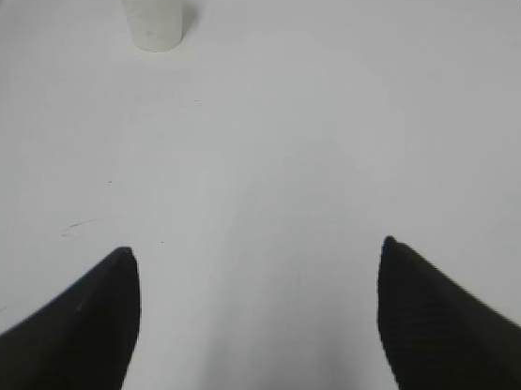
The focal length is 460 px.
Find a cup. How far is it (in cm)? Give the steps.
Location: (152, 7)
Edges: (125, 11), (183, 11)
Apparent span = 183 − 125 = 58 px
True span ≈ 5.8 cm
Depth = focal length × true span / apparent span = 460 × 5.8 / 58 = 46.0 cm
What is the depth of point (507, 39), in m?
0.561
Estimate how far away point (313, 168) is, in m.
0.416
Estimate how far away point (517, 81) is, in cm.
51.5
